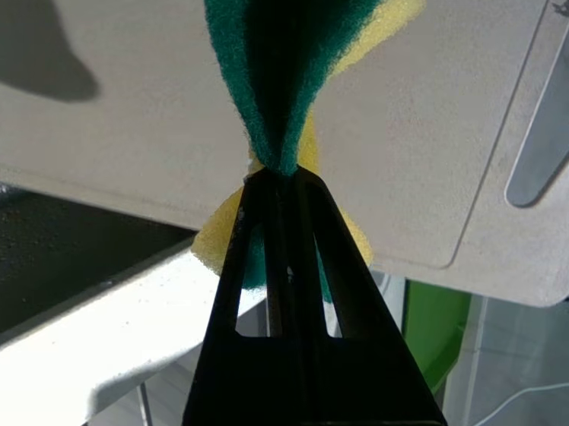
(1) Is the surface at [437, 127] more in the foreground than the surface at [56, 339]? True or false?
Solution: True.
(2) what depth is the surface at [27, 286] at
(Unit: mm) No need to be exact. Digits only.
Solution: 365
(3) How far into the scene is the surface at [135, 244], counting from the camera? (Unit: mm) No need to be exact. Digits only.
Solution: 422
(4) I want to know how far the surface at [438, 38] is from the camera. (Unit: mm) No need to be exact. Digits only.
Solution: 218
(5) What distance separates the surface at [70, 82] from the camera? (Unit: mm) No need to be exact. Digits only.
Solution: 240
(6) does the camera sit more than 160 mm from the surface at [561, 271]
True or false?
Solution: True.
